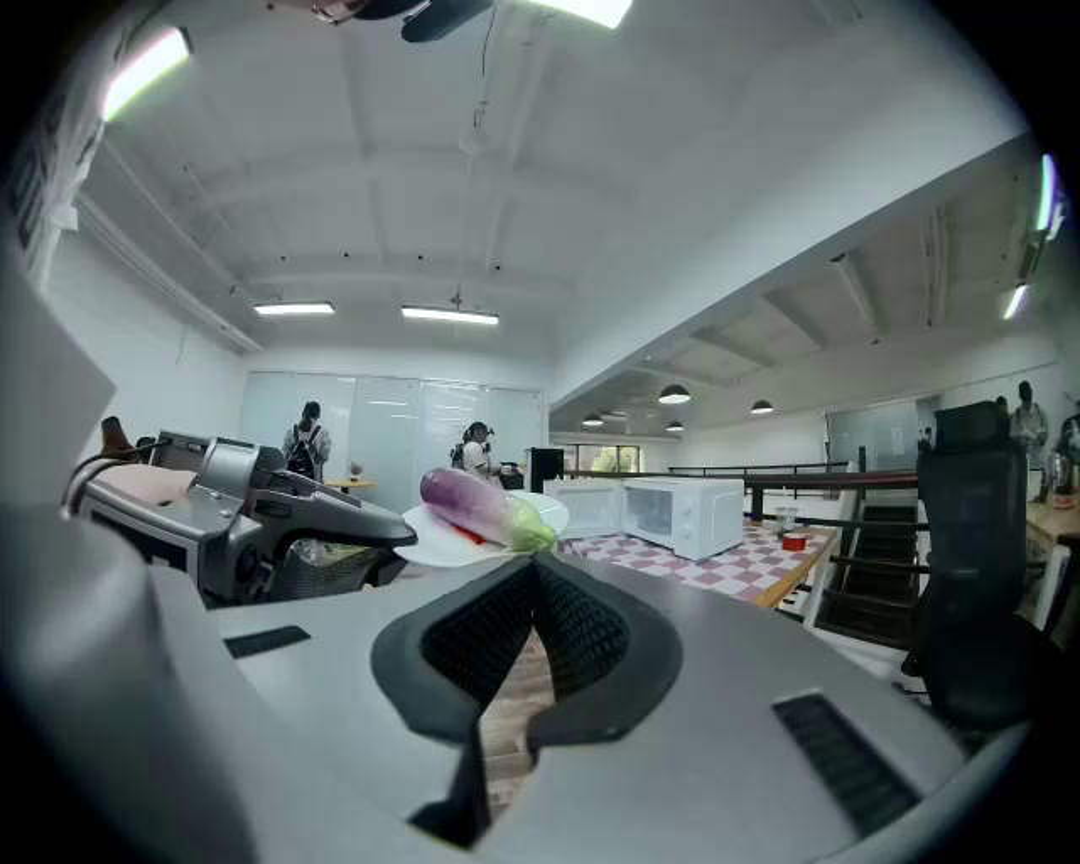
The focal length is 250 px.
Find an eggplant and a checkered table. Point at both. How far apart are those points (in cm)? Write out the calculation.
Eggplant: at (469, 502), depth ≈ 18.7 cm
Checkered table: at (724, 571), depth ≈ 57.4 cm
Gap in the image plane ≈ 68.3 cm
Depth gap = 57.4 - 18.7 = 38.7 cm
Total distance = √(gap in the image plane² + depth gap²) = √(68.3² + 38.7²) = 78.5 cm
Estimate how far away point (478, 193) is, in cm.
209.7
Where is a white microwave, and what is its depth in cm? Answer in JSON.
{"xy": [685, 513], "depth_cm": 73.7}
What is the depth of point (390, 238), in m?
2.570
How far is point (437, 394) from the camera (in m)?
3.952
